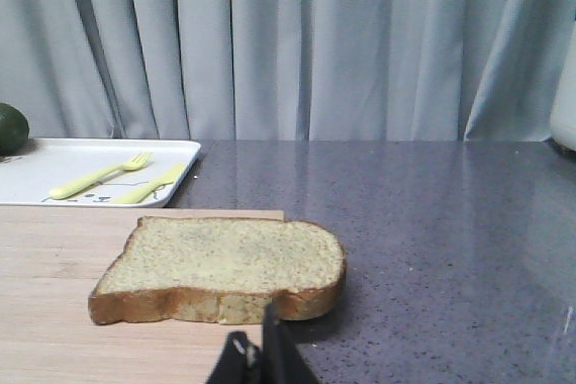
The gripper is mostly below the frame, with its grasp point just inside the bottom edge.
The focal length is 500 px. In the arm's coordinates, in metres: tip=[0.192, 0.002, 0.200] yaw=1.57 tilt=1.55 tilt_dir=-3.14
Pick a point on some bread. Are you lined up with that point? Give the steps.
Bread: pixel (227, 269)
Where the gripper would land if lowered vertically: below the image
Error right in the image ≈ -0.021 m
Error up in the image ≈ 0.167 m
Image right, in the arm's axes = (cos(yaw), sin(yaw)) = (cos(1.57), sin(1.57)) = (0.001, 1.000)
Image up, in the arm's axes = (-sin(yaw), cos(yaw)) = (-1.000, 0.001)
Move = error right × image right + error up × image up = -0.021 × (0.001, 1.000) + 0.167 × (-1.000, 0.001) = (-0.167, -0.021) m
Goal = tip + move = (0.192, 0.002) + (-0.167, -0.021) = (0.025, -0.019) m
Length of the move = √((-0.167)² + (-0.021)²) = 0.168 m
Lined up (within 0.02 m)? 0.168 ≥ 0.02, so no
